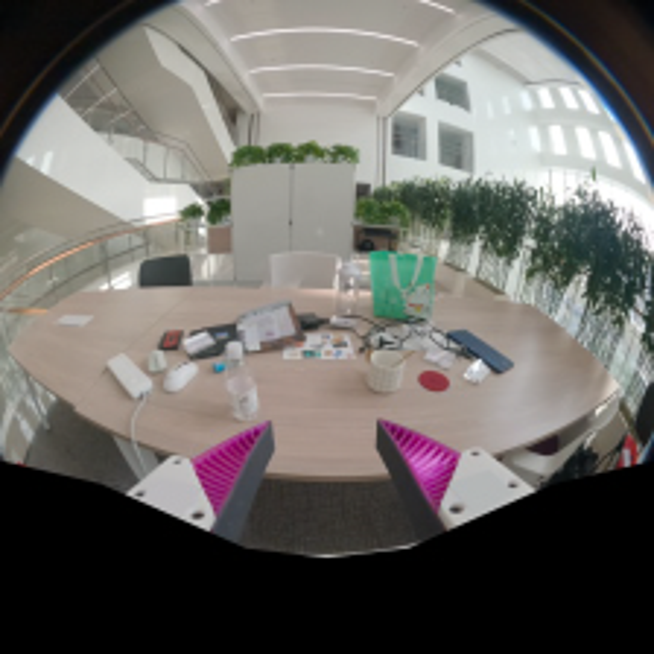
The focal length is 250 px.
The camera is separated from the table at pixel 176,404 by 0.50 meters.
From where the picture was taken, the phone at pixel 483,354 is about 0.74 meters away.
The spot at 430,185 is at a depth of 3.48 meters.
Between the spot at 389,144 and the spot at 381,494, the one that lies farther from the camera is the spot at 389,144.
The spot at 357,416 has a depth from the camera of 0.53 meters.
Comparing the spot at 199,153 with the spot at 205,220, the nearer to the camera is the spot at 205,220.
The distance of the phone at pixel 483,354 from the table at pixel 176,404 is about 0.91 meters.
